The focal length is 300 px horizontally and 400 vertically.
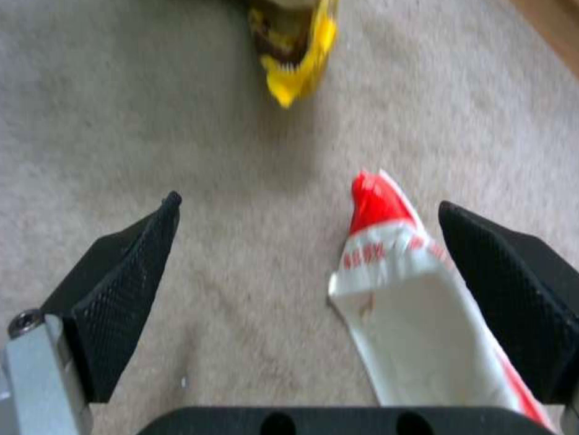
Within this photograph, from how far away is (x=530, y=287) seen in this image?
0.08 meters

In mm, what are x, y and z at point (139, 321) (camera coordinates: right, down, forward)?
(-45, 23, 90)

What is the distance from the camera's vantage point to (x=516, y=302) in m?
0.08

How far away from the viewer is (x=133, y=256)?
84mm

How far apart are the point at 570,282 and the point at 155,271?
0.12 m

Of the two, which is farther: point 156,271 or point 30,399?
point 156,271

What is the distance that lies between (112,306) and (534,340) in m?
0.11

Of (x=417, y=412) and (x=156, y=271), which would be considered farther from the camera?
(x=156, y=271)

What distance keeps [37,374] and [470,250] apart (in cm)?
11.9

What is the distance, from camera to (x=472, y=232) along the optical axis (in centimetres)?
10.1

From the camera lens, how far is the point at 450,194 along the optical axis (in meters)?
0.28

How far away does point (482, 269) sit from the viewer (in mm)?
96

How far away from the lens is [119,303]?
0.258ft

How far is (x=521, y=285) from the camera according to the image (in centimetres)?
8.0

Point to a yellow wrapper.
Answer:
(296, 48)

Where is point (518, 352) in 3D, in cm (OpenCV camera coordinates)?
(6.3, 2.8, 8.2)
